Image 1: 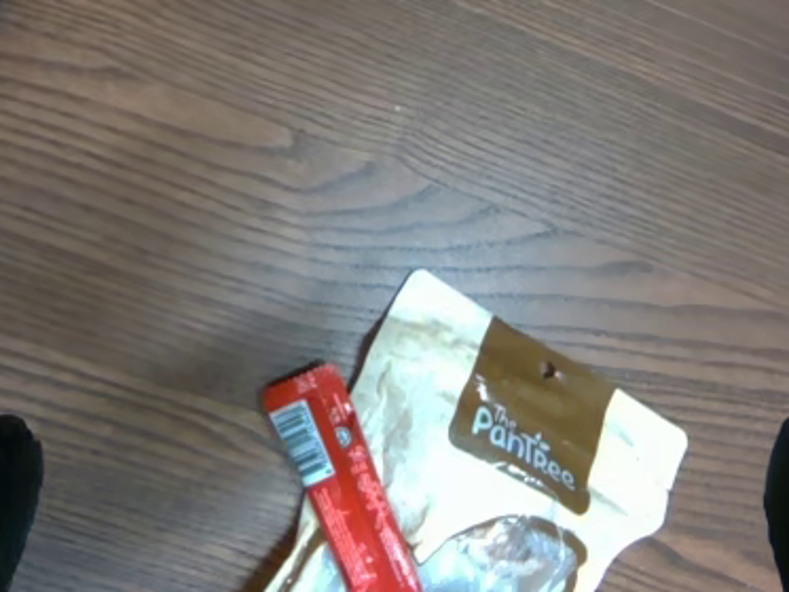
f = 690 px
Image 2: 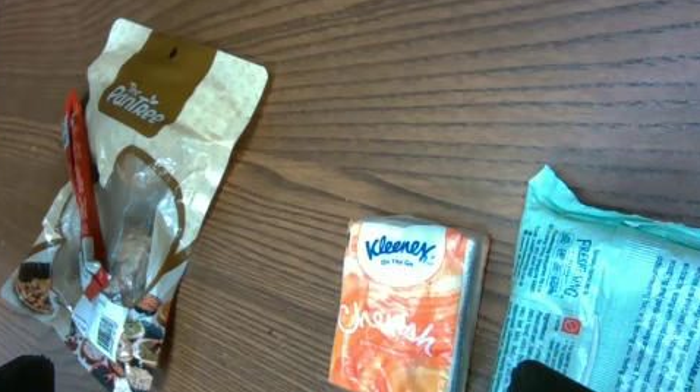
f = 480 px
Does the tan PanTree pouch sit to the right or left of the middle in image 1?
right
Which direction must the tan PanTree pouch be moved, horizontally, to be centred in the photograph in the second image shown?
right
